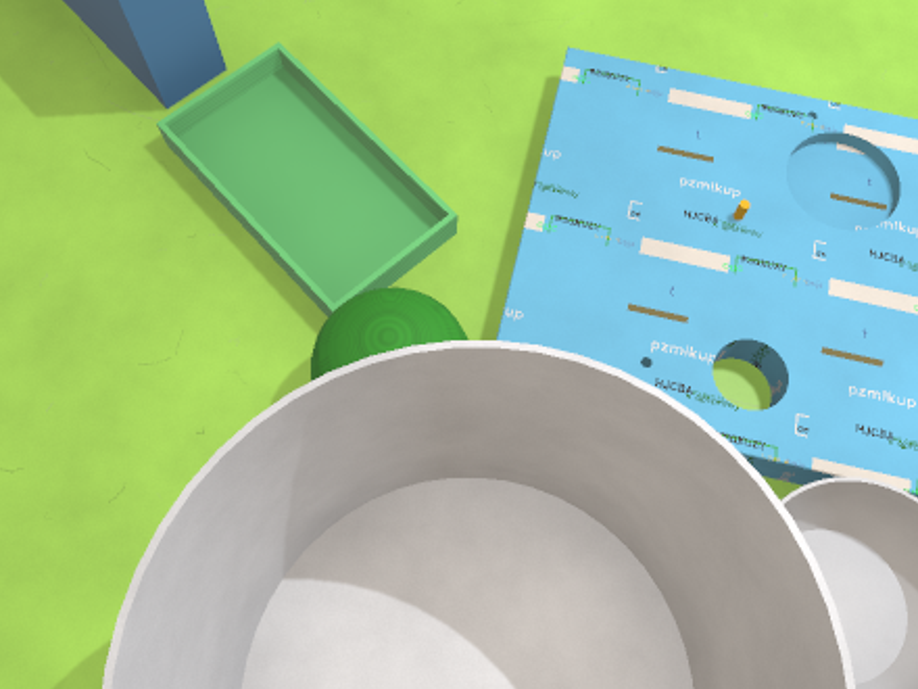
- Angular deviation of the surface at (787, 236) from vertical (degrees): 90 degrees
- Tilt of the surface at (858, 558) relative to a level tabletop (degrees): 0 degrees
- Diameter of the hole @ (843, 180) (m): 0.054m
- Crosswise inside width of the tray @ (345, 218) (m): 0.069m
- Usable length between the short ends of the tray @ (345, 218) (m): 0.127m
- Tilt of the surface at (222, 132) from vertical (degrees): 90 degrees
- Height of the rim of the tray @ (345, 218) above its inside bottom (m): 0.014m
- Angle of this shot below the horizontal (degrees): 67 degrees
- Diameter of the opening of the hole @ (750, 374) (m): 0.033m
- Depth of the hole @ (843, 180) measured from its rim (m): 0.008m
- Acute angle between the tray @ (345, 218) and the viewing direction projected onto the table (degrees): 45 degrees
